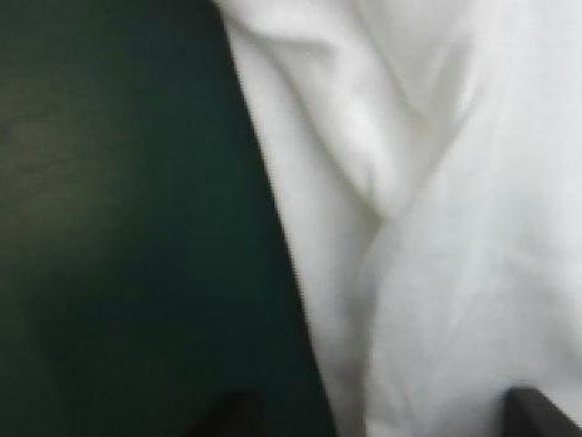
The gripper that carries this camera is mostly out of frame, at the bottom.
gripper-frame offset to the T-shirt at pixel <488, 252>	0.02 m to the right; 0.04 m up; 0.01 m back
